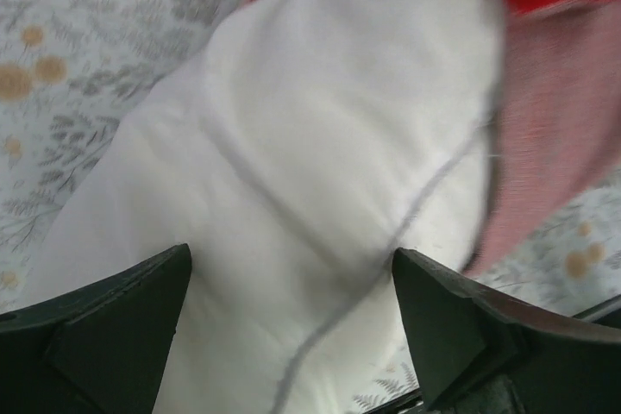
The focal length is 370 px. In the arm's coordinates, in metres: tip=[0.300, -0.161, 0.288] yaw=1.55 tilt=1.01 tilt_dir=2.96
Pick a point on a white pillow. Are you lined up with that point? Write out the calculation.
White pillow: pixel (309, 131)
Going straight down, the gripper lands at: (288, 257)
Gap right in the picture ≈ 0.006 m
Gap up in the picture ≈ 0.050 m
Picture right, in the arm's axes = (cos(yaw), sin(yaw)) = (cos(1.55), sin(1.55)) = (0.021, 1.000)
Picture up, in the arm's axes = (-sin(yaw), cos(yaw)) = (-1.000, 0.021)
Move = gap right · picture right + gap up · picture up = 0.006 · (0.021, 1.000) + 0.050 · (-1.000, 0.021) = (-0.050, 0.007) m
New position = tip + move = (0.300, -0.161) + (-0.050, 0.007) = (0.250, -0.154) m
Distance to move = √((-0.050)² + 0.007²) = 0.050 m
Lined up (within 0.02 m)? 0.050 ≥ 0.02, so no
